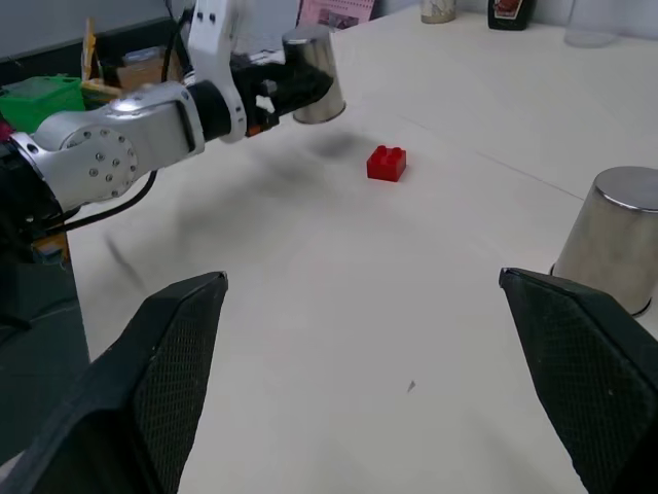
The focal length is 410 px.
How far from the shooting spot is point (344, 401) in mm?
221

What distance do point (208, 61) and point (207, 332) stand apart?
0.295 metres

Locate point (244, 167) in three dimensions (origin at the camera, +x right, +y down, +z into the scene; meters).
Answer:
(-0.084, -0.085, 0.432)

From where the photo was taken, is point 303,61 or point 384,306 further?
point 303,61

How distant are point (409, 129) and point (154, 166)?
0.280m

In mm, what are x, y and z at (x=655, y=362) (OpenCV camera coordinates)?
(50, 17, 60)

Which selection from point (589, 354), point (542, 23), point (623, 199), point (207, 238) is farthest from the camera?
point (542, 23)

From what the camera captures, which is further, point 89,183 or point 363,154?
point 363,154

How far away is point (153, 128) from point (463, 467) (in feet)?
0.962

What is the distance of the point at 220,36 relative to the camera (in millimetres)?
306

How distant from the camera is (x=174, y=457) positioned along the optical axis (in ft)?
0.221

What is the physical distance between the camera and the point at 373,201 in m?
0.363

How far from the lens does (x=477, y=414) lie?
204 millimetres

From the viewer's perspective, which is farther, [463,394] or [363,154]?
[363,154]

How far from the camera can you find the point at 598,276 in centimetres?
23.7

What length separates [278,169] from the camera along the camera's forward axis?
16.59 inches

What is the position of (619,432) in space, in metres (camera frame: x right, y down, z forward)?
(0.046, 0.029, 0.062)

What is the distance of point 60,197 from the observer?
0.269 metres

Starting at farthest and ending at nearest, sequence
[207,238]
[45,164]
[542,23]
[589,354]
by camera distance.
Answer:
[542,23]
[207,238]
[45,164]
[589,354]

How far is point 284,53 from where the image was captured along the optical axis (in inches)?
14.73

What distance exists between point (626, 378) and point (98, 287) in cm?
34.8

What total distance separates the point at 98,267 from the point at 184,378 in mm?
316

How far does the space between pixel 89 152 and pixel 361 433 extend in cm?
25.0
